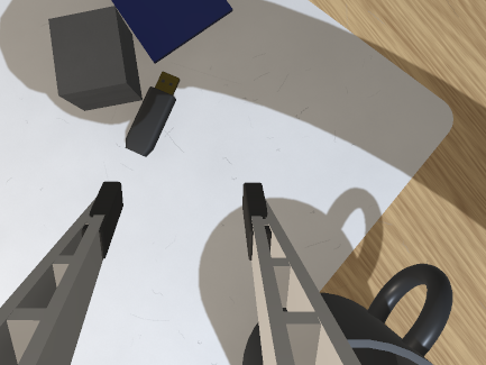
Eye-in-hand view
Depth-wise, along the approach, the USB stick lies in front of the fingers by 11.2 cm.
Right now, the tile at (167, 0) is 16.6 cm from the gripper tips.
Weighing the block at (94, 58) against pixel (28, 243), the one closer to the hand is the block at (94, 58).
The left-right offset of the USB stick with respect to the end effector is 2.5 cm to the left.
